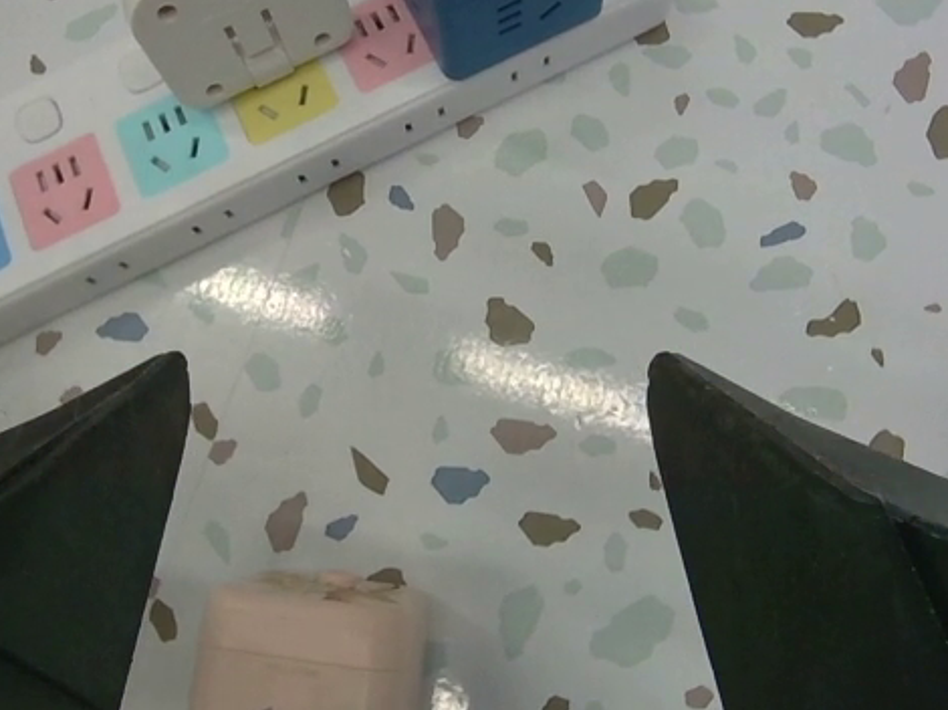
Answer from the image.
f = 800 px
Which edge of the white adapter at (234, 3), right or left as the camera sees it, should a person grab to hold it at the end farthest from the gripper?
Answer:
Left
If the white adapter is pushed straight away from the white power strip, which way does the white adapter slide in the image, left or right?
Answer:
Right
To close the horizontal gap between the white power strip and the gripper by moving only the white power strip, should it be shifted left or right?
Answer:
Right
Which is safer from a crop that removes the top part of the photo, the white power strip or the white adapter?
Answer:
The white power strip
